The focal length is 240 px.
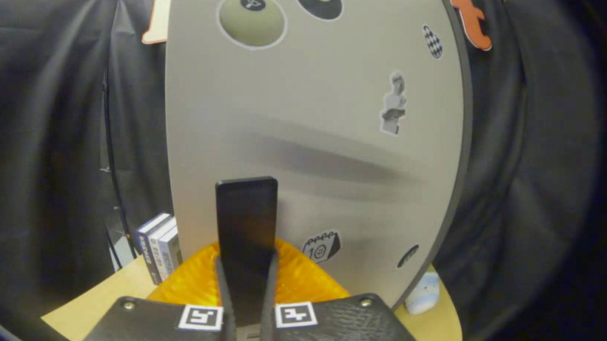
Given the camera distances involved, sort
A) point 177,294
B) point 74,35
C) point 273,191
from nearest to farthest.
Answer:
point 177,294 < point 273,191 < point 74,35

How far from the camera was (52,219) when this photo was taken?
47.8 cm

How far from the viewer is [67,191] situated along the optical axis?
541 millimetres

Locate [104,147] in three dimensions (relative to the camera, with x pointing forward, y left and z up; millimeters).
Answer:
(665, 720, 80)

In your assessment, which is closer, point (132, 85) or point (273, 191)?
point (273, 191)

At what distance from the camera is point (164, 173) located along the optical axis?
717 mm

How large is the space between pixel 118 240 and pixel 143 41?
3.100 feet

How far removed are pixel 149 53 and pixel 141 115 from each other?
0.260 meters

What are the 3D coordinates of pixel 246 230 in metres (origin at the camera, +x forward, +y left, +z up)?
(0.115, 0.027, -0.035)

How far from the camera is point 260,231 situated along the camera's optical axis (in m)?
0.118

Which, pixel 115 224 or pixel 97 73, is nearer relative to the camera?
pixel 97 73

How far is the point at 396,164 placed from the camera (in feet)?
0.579

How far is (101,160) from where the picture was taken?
26.32 inches

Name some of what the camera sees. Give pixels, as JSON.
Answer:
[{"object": "cabinet door", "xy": [318, 115]}, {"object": "counter", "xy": [104, 308]}]

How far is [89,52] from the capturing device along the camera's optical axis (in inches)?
19.63

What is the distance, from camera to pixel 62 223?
0.520 meters

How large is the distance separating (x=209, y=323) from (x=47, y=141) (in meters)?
0.864

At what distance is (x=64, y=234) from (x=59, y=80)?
0.643m
